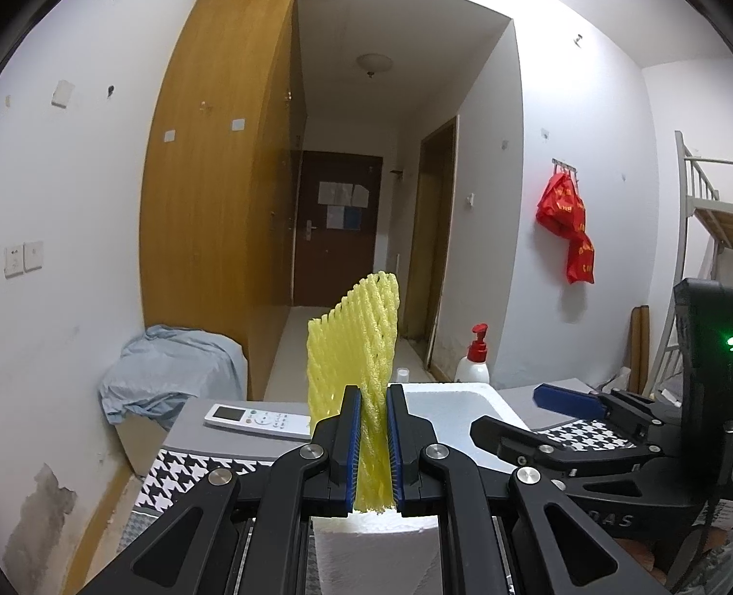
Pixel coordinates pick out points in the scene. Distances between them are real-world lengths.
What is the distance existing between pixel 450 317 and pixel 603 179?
4.799 ft

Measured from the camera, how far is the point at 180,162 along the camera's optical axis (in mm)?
1090

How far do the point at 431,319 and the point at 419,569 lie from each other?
8.105ft

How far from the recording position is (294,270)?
3805 mm

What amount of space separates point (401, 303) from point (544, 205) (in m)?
2.02

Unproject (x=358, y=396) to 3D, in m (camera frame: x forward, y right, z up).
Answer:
(0.108, -0.003, -0.037)

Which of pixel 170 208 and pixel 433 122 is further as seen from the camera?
pixel 433 122

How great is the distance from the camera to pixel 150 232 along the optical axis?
3.725 feet

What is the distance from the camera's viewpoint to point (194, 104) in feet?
3.37

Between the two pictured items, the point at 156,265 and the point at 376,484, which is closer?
the point at 376,484

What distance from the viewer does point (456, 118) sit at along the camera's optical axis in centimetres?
191.1

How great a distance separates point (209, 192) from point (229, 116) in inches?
14.74

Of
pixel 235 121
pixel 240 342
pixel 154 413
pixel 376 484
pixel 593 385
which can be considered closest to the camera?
pixel 376 484

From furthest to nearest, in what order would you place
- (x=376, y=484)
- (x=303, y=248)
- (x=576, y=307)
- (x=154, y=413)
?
(x=303, y=248), (x=576, y=307), (x=154, y=413), (x=376, y=484)

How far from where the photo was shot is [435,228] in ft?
9.16

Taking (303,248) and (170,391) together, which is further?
(303,248)

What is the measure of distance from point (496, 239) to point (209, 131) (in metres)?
1.56

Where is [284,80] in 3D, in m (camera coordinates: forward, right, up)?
(1.438, -0.508, 1.356)

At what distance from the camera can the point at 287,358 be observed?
2362mm

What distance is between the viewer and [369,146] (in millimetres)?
3585

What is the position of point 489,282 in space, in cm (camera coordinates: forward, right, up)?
(158.4, 68.9, 9.4)

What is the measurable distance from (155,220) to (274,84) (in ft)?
3.00

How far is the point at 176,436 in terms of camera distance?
0.36 m
